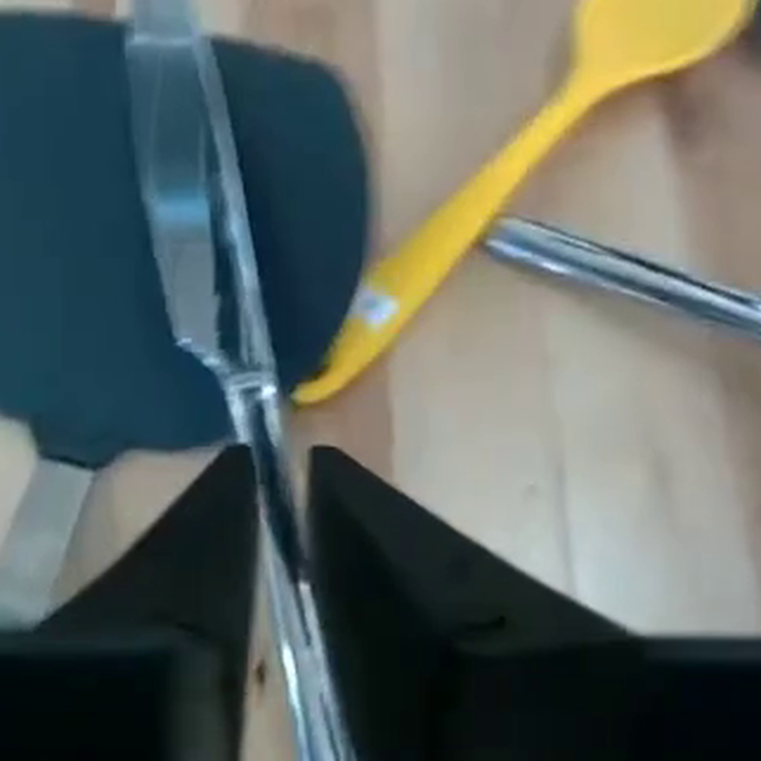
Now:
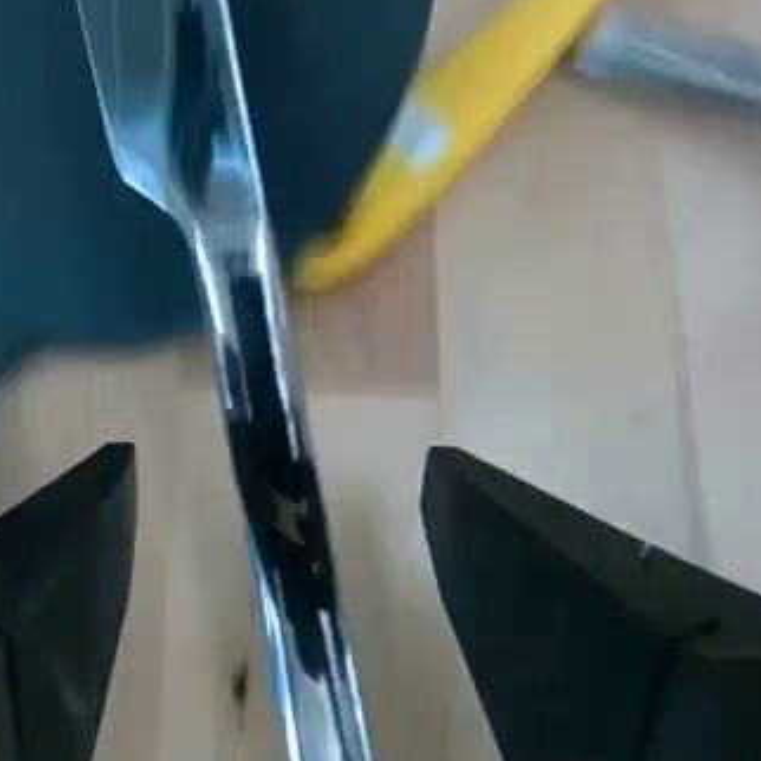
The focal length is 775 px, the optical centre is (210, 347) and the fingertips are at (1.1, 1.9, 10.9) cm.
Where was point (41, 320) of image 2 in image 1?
[131, 431]
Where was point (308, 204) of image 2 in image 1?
[300, 359]
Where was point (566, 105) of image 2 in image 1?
[481, 273]
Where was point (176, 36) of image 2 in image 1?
[218, 272]
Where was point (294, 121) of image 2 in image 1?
[289, 308]
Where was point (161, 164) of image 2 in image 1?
[209, 345]
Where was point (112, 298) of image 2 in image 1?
[177, 417]
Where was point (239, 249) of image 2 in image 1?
[256, 391]
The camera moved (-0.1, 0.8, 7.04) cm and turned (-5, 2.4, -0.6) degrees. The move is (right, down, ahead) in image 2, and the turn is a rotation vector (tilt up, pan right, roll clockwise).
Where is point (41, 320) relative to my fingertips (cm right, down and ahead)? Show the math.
Match in image 1: (131, 431)
Lens distortion: small
Without the rotation = (131, 431) rotated by (5, -2.4, 0.6) degrees = (98, 362)
Shift in x = 98 - 41 = 57 px
Pixels from centre = 98 - 210 = -112 px
Depth = (focal length · move right - pixels from centre · move ahead) / shift = (775 · (-0.1) - (-112) · 7.04) / 57 = (-77.5 - (-788.48)) / 57 = 710.98 / 57 = 12.5 cm
Right of the camera = (x - centre x) · depth / focal length = (41 - 210) · 12.5 / 775 = -2.7 cm
Down from the camera = (y - centre y) · depth / focal length = (320 - 347) · 12.5 / 775 = -0.4 cm
From the fingertips = (right, down, depth) - fingertips = (-2.7, -0.4, 12.5) - (1.1, 1.9, 10.9) = (-3.8, -2.3, 1.6) cm
Between the fingers? no
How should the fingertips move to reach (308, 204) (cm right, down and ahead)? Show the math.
Match in image 1: (300, 359)
Lens distortion: small
Without the rotation = (300, 359) rotated by (5, -2.4, 0.6) degrees = (268, 292)
Shift in y = 292 - 204 = 88 px
Pixels from centre = 292 - 347 = -55 px
Depth = (focal length · move down - pixels from centre · move ahead) / shift = (775 · 0.8 - (-55) · 7.04) / 88 = (620 - (-387.2)) / 88 = 1007.2 / 88 = 11.4 cm
Right of the camera = (x - centre x) · depth / focal length = (308 - 210) · 11.4 / 775 = 1.4 cm
Down from the camera = (y - centre y) · depth / focal length = (204 - 347) · 11.4 / 775 = -2.1 cm
From the fingertips = (right, down, depth) - fingertips = (1.4, -2.1, 11.4) - (1.1, 1.9, 10.9) = (0.3, -4.0, 0.5) cm
Between the fingers? no
